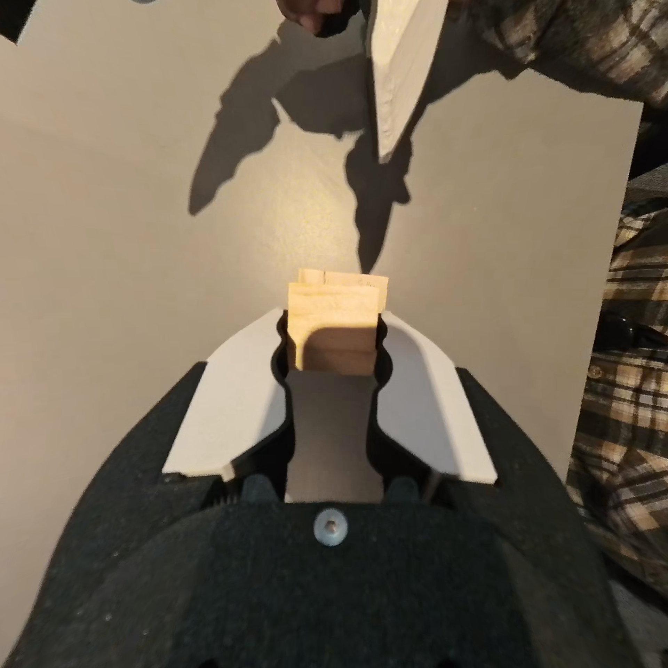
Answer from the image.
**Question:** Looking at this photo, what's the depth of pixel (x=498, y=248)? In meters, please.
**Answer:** The camera is 0.202 m from pixel (x=498, y=248).

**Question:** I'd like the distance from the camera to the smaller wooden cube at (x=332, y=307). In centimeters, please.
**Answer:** 11.9 cm from the camera.

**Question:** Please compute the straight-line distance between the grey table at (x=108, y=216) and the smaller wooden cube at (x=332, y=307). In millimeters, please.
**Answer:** roughly 194 mm

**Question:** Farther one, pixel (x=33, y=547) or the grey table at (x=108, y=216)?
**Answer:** Pixel (x=33, y=547).

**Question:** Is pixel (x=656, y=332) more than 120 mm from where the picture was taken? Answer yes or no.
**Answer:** Yes

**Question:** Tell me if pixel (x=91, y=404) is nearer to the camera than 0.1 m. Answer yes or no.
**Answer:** No

